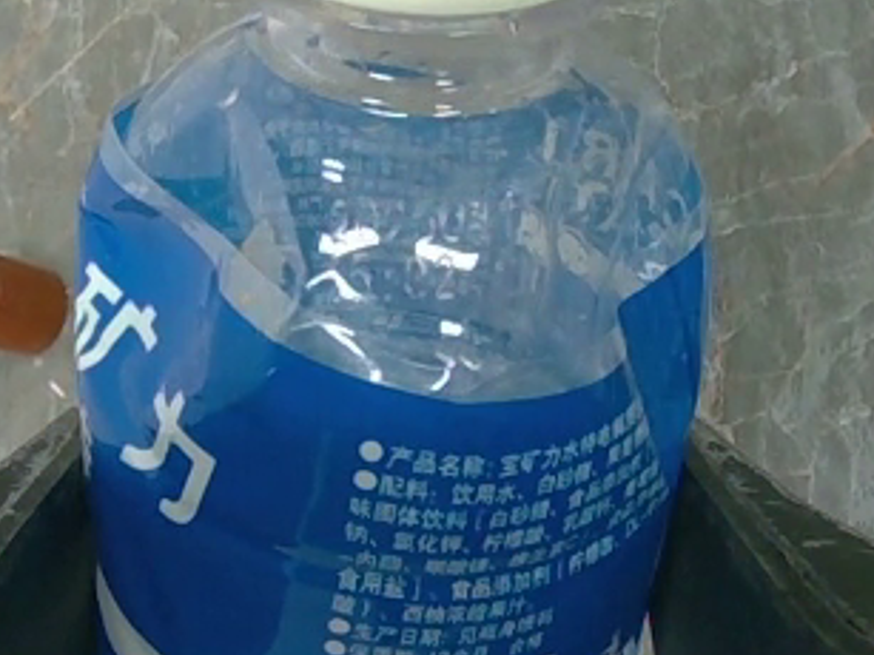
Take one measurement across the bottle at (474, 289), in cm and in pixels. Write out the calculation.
Actual span ≈ 5.9 cm
Endpoints: (78, 289), (707, 289)
Span in the image = 707 − 78 = 629 px
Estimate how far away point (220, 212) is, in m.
0.10
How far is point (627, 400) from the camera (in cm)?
10.3
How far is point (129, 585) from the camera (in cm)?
11.8
